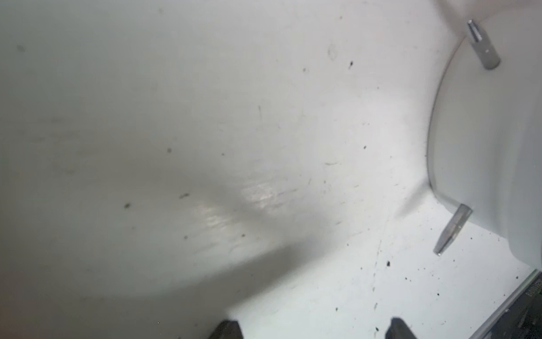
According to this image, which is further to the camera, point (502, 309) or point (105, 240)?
point (502, 309)

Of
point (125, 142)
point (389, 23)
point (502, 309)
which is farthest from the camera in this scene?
point (502, 309)

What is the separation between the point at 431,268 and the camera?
16.7cm

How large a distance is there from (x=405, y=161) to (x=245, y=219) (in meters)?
0.07

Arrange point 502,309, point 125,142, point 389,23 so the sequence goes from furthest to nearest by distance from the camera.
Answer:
point 502,309, point 389,23, point 125,142

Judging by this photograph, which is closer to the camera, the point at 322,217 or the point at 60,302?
the point at 60,302

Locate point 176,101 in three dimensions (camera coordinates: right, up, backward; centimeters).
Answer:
(-2.1, 1.5, -7.2)

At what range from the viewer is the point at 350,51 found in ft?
0.29

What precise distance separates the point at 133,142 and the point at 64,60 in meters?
0.02

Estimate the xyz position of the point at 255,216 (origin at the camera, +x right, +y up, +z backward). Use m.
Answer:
(-0.004, -0.013, -0.093)

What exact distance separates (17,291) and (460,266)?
0.22m

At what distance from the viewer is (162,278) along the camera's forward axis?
0.275 ft

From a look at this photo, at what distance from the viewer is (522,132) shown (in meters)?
0.09

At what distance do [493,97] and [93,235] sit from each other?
132 mm

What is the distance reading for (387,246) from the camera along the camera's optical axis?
13.4cm

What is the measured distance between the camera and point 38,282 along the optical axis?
2.79 inches

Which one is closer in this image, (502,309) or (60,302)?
(60,302)

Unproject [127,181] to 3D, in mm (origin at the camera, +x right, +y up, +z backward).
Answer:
(-32, -3, -73)

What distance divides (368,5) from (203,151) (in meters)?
0.07

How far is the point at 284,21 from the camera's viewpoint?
0.08 meters

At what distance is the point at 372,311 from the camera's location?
14.4cm

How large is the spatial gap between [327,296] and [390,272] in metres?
0.04

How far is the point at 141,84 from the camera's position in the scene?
0.07m
